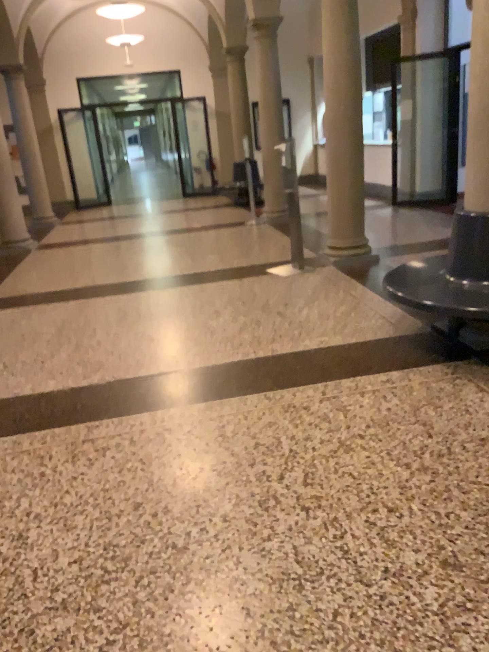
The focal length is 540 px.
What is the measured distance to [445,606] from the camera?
5.59 ft

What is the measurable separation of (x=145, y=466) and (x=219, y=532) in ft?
2.00

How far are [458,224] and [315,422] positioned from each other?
1644mm

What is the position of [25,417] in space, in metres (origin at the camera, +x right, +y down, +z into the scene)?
(-1.26, 0.57, 3.14)

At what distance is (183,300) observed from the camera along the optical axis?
499cm

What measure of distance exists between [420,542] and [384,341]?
73.3 inches

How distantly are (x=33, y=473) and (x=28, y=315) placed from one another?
2.62m

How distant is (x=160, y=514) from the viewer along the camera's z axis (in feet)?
7.31

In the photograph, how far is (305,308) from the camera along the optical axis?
4.48 metres

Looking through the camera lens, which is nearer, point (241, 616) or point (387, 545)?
point (241, 616)

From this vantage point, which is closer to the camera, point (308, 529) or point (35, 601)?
point (35, 601)

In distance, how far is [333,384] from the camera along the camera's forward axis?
3176 millimetres

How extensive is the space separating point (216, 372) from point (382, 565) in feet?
5.96

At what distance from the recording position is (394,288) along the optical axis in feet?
11.5

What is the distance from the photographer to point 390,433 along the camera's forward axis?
2.64m

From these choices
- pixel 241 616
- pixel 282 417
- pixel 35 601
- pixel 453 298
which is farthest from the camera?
pixel 453 298

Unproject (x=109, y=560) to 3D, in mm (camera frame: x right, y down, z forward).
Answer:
(-494, 892, 2010)

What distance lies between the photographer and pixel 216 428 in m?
2.85

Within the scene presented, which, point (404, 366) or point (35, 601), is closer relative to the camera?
point (35, 601)

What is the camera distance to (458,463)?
92.8 inches

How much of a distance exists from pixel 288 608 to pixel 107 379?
213 cm

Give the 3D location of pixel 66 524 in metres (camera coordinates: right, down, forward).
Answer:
(-0.72, 0.84, 2.22)

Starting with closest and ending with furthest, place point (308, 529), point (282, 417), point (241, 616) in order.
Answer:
point (241, 616), point (308, 529), point (282, 417)
